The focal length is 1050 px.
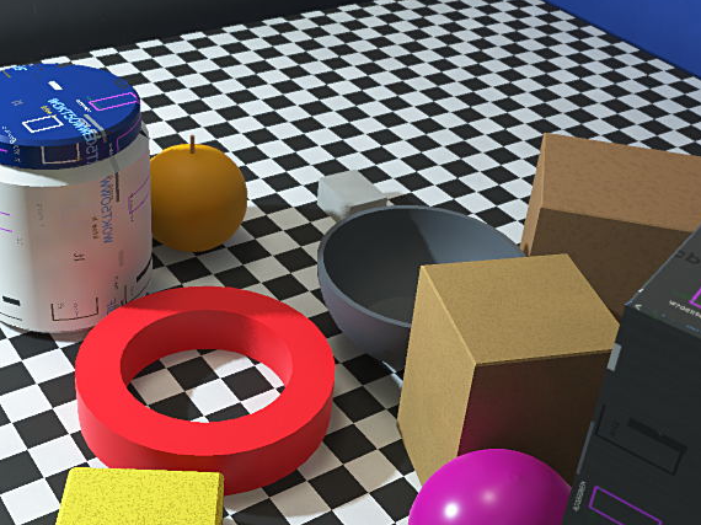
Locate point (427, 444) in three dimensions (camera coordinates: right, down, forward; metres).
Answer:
(0.032, 0.075, 0.436)

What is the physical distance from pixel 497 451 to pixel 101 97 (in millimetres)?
246

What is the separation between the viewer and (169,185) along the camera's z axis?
1.778ft

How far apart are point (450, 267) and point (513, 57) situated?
17.73 inches

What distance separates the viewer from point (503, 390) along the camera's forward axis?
0.389 metres

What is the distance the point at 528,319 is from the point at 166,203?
8.67 inches

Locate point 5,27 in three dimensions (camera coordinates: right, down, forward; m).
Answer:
(-0.254, -0.173, 0.768)

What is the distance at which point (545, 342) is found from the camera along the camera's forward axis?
392 mm

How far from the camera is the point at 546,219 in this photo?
0.502 metres

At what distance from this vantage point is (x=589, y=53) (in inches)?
33.68

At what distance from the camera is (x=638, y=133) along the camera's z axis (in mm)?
744

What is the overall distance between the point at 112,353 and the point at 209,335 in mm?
56

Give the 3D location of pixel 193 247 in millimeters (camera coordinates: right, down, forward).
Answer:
(-83, -8, 558)

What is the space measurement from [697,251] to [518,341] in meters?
0.168

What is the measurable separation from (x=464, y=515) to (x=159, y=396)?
17.6cm

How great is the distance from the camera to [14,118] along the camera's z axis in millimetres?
463

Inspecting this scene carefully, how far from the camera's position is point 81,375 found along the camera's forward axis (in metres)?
0.452

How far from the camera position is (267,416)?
1.448 feet

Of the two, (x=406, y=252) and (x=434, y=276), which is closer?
(x=434, y=276)
